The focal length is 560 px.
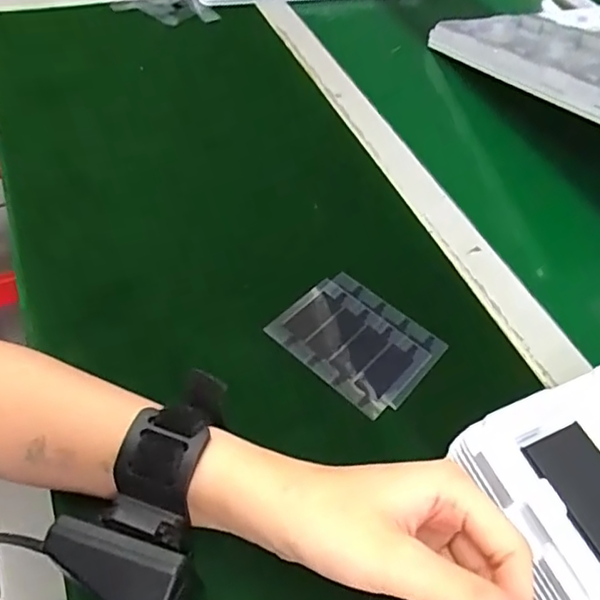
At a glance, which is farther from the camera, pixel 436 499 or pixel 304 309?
pixel 304 309

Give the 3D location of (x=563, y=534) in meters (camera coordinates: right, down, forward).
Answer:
(0.121, 0.107, 0.255)

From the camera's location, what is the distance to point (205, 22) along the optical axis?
2.161ft

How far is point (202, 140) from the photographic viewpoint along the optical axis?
647 millimetres

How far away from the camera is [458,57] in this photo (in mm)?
604

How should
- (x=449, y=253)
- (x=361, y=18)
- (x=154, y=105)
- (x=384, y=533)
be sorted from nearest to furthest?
(x=384, y=533) → (x=449, y=253) → (x=154, y=105) → (x=361, y=18)

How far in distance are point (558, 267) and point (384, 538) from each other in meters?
0.532

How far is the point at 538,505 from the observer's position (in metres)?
0.262

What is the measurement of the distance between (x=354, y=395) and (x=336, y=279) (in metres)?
0.092

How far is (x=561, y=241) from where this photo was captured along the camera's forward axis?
64.5 centimetres

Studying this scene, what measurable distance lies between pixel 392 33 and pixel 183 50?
24.8cm

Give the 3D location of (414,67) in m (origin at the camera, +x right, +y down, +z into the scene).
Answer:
(0.133, -0.271, 0.639)

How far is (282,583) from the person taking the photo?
27.7cm

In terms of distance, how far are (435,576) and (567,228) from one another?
0.538m

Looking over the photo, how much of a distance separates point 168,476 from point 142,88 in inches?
18.61

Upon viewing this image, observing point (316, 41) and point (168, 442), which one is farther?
point (316, 41)

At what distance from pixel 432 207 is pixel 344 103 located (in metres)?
0.166

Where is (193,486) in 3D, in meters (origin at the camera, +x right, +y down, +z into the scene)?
(-0.045, 0.079, 0.247)

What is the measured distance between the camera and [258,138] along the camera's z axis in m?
0.670

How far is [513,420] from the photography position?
0.289m

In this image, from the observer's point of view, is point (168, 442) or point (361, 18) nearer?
point (168, 442)

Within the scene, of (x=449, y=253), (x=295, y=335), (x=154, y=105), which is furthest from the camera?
(x=154, y=105)

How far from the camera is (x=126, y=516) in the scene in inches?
10.13
